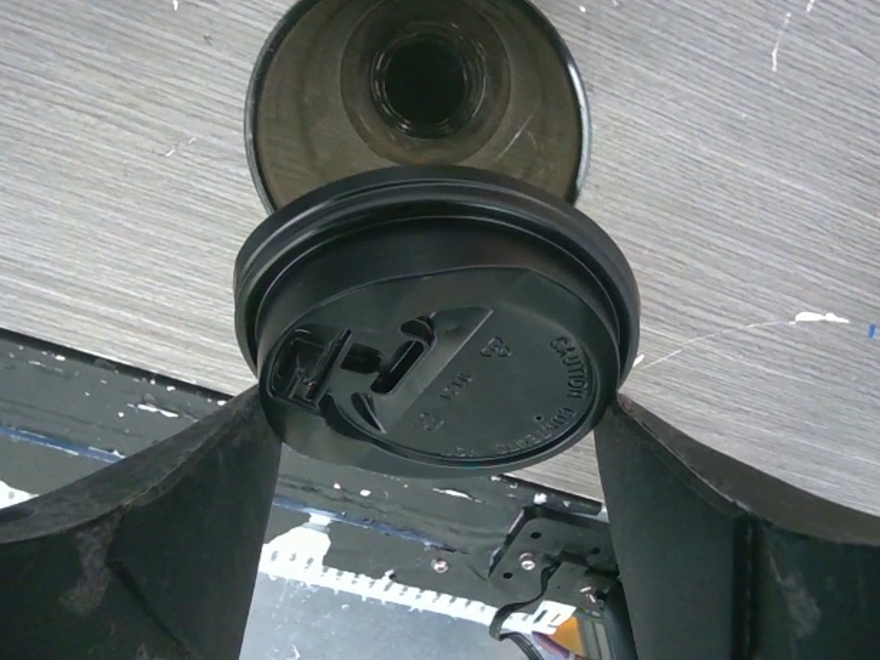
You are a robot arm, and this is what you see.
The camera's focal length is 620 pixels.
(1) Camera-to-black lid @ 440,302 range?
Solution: 11.1 centimetres.
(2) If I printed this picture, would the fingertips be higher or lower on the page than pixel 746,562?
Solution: Higher.
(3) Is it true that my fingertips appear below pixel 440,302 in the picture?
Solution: Yes.
